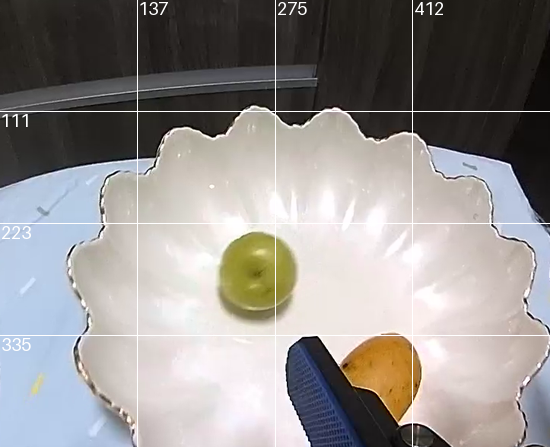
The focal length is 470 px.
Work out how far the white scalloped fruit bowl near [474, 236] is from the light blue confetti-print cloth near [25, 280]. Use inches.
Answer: 12.5 in.
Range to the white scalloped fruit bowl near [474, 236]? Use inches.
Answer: 12.3 in.
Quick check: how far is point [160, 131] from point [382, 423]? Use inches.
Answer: 24.2 in.
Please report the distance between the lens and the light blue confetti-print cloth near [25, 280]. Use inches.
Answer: 11.4 in.
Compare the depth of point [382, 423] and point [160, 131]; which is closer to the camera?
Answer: Point [382, 423].
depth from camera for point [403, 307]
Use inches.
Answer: 12.5 in.
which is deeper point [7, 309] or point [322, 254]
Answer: Point [322, 254].
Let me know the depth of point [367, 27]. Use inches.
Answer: 24.0 in.
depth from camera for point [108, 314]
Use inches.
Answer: 9.4 in.
